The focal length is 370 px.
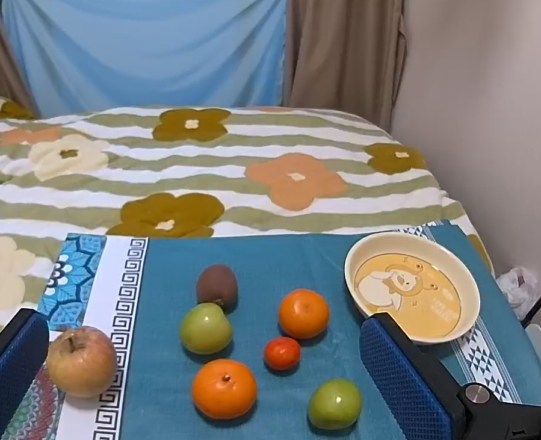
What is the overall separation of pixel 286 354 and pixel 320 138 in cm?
100.1

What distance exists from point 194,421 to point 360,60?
160.6cm

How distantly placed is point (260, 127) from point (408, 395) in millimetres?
1244

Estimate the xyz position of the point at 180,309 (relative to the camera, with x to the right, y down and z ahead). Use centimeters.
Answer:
(-10.6, 10.8, 42.6)

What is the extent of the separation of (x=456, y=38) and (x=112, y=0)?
1384 mm

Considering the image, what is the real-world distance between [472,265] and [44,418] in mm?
613

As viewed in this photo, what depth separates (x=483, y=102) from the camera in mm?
1031

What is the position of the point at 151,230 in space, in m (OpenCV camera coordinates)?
(-0.272, 0.026, 0.825)

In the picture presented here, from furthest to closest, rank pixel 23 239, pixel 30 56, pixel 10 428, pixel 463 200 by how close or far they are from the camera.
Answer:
pixel 30 56 > pixel 463 200 > pixel 23 239 > pixel 10 428

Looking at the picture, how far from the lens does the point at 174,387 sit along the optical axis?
0.34m

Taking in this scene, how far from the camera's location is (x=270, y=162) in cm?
110.2

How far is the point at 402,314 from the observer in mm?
448

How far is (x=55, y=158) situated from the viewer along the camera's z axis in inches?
38.94

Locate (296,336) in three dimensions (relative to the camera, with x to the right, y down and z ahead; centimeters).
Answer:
(3.2, 12.8, 39.7)

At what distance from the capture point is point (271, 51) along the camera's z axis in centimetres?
158.2

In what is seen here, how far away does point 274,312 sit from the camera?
1.450ft

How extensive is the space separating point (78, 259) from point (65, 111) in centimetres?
135.9

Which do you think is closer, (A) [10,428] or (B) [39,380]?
(A) [10,428]

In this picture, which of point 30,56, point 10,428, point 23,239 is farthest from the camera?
point 30,56

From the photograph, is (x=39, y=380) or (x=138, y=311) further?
(x=138, y=311)

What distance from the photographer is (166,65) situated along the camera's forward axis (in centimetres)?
150.9

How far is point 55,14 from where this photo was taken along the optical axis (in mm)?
1235

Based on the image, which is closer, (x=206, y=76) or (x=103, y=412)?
(x=103, y=412)
